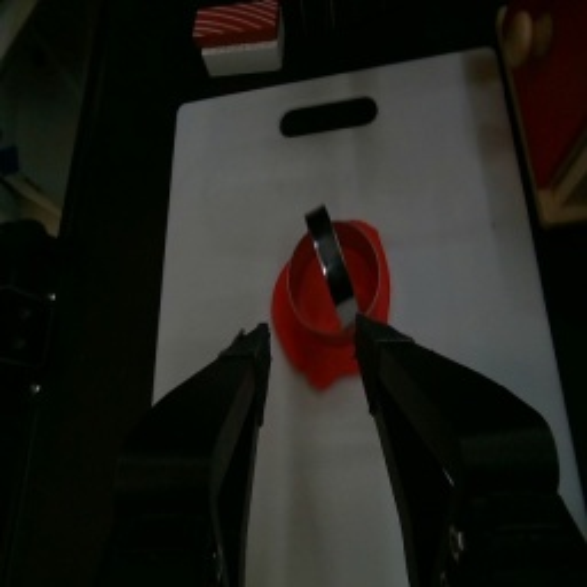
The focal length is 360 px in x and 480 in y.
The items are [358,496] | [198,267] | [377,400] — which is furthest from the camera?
[198,267]

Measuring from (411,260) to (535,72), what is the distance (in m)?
0.13

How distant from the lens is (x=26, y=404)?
279 millimetres

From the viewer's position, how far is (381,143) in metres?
0.29

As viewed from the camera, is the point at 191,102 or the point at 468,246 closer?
the point at 468,246

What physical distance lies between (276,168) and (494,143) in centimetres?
16.9

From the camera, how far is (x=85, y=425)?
0.877 ft

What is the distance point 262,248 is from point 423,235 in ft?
0.39

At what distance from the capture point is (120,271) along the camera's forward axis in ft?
0.97

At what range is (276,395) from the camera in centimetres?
24.8

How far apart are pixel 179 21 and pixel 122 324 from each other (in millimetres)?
241

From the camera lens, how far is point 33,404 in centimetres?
27.8

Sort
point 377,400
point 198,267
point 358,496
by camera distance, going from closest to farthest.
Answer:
1. point 377,400
2. point 358,496
3. point 198,267

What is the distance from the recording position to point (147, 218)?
0.31 metres

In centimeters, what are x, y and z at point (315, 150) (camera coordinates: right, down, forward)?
(1.8, -8.8, 29.5)

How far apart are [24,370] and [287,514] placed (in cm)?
21.9

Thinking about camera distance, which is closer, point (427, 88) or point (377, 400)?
point (377, 400)

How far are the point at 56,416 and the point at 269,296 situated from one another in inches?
7.03

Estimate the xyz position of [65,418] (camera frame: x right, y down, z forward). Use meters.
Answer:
(-0.174, 0.072, 0.272)

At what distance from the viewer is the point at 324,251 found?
0.19 metres

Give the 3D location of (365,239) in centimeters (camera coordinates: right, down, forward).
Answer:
(4.9, -2.7, 24.3)

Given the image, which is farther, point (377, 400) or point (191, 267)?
point (191, 267)

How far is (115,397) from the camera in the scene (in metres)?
0.27
